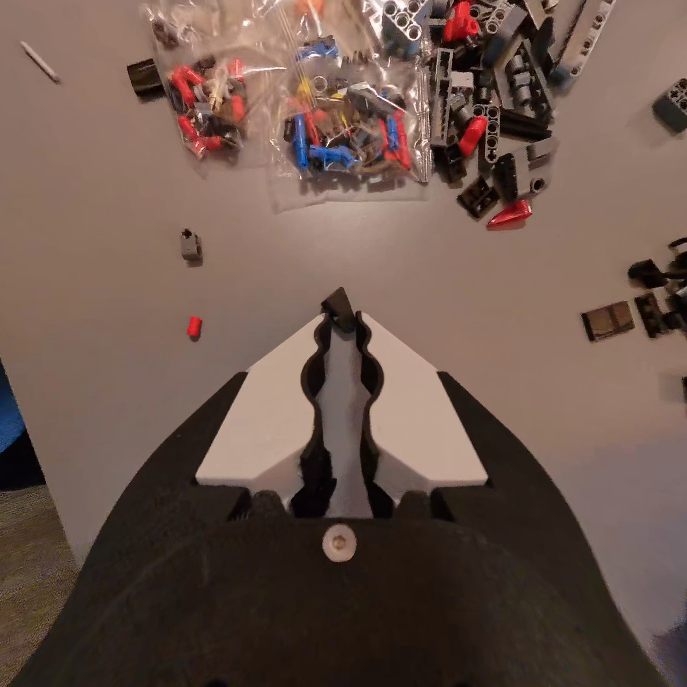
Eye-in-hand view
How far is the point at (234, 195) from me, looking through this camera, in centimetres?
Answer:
I'd estimate 15.7 centimetres.
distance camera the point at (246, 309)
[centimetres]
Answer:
About 15.6 centimetres.
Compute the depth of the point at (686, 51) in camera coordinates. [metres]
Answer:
Roughly 0.164 metres.
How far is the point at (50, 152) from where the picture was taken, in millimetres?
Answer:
I'd estimate 154 millimetres.
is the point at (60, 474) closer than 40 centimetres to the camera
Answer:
yes
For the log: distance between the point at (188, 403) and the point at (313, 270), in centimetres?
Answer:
9.8 centimetres or so.
